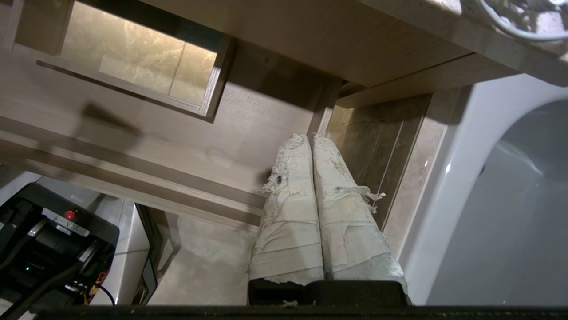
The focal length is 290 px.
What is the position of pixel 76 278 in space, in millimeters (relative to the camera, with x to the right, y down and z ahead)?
(-613, 339, 832)

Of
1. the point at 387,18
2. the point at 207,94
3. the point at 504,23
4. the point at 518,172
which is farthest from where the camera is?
the point at 518,172

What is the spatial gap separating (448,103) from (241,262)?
2.888 feet

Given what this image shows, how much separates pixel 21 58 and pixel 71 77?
111 millimetres

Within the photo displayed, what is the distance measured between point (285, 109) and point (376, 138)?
260mm

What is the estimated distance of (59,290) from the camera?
847 millimetres

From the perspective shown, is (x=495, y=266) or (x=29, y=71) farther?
(x=495, y=266)

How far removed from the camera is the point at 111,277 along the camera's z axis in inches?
31.19

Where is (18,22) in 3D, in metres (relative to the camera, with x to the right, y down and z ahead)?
(-0.535, -0.280, 0.567)

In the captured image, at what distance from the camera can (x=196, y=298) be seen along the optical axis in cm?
107.5

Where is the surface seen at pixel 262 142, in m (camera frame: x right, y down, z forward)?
(-0.061, -0.055, 0.773)

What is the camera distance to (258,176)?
782 millimetres

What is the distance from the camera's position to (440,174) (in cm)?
48.0

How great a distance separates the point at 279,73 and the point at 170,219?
2.135 feet

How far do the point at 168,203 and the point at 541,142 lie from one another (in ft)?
3.127

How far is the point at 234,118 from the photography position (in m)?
0.756

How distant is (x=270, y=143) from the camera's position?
0.775 meters

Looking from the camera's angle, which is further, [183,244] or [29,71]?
[183,244]

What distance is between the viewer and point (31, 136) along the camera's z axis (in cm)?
62.2

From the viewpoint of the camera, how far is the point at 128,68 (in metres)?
0.946

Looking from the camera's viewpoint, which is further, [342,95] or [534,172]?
[534,172]

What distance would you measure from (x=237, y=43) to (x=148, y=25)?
0.246 m

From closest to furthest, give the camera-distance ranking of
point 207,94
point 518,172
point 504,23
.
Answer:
point 504,23, point 207,94, point 518,172
